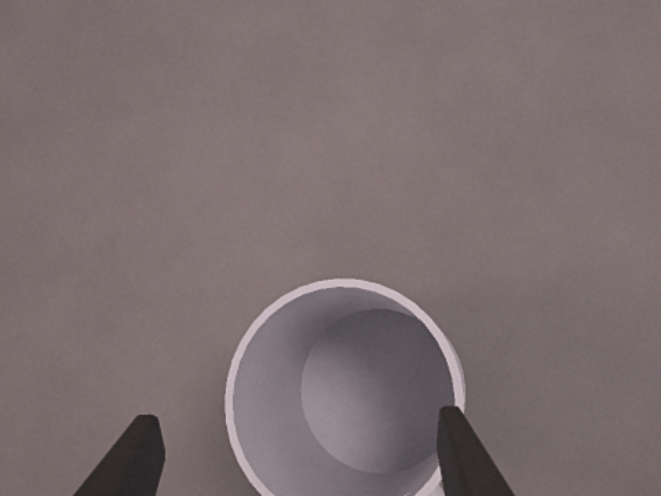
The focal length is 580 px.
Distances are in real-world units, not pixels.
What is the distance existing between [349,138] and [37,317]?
21.2cm

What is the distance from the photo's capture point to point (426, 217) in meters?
0.307

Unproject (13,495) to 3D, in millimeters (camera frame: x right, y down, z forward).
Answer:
(-177, 138, 331)

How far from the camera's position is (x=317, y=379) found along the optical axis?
0.983ft

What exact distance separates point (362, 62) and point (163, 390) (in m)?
0.216

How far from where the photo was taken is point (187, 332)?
12.82 inches

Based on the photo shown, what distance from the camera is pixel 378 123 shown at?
0.324 m

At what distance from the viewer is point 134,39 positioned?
37.3 centimetres

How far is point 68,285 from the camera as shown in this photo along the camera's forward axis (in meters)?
0.349

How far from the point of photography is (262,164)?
1.100 ft

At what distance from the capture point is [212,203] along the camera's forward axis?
1.108 ft

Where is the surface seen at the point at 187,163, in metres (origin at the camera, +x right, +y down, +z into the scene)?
(-0.084, -0.050, 0.347)

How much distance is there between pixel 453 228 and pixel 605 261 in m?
0.076
